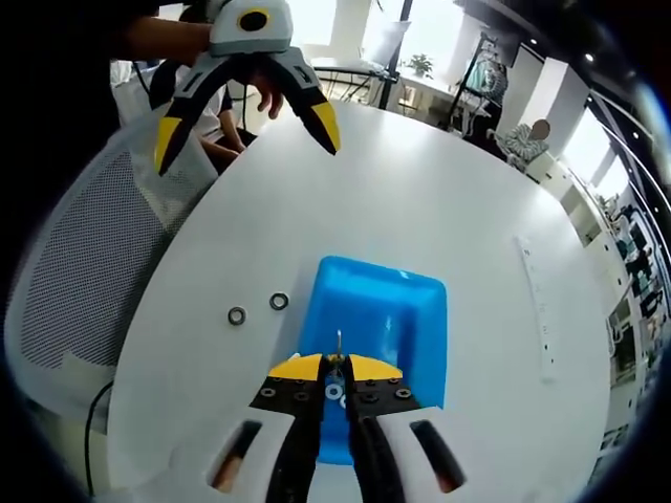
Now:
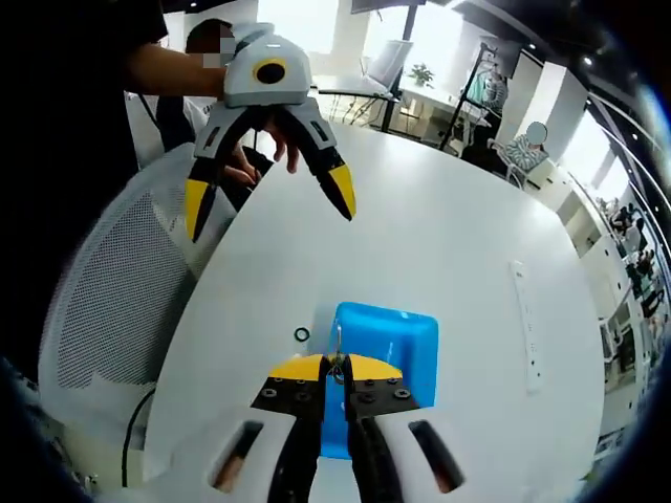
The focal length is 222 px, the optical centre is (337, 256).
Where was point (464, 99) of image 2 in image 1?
[464, 87]
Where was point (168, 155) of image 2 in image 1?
[152, 113]
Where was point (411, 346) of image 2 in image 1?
[414, 317]
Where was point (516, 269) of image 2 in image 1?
[524, 247]
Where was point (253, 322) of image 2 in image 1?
[224, 286]
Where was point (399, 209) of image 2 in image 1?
[396, 175]
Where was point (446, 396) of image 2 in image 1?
[455, 382]
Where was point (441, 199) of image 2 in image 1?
[441, 171]
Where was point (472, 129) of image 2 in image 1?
[471, 119]
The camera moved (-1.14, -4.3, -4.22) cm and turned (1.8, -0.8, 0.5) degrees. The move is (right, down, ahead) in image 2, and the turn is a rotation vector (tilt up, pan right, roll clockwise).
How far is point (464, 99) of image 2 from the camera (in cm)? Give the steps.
Same point in image 1: (464, 87)
Lens distortion: too large to triangulate
Depth by eye ≈ 121.6 cm
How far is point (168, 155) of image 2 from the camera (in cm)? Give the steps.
Same point in image 1: (152, 113)
Lens distortion: too large to triangulate
Depth by eye ≈ 22.8 cm
